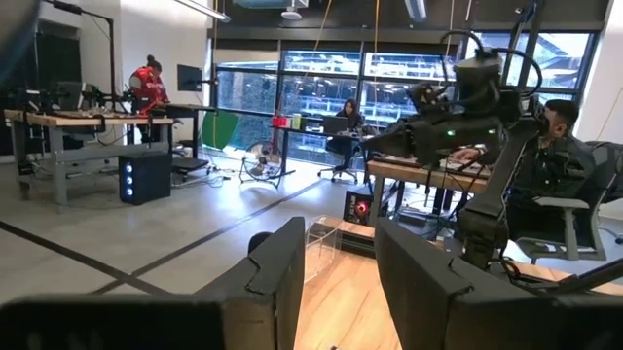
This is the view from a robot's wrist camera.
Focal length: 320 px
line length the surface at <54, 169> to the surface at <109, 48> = 1.6 m.
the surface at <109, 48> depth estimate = 3.5 m.
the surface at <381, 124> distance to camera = 4.3 m.
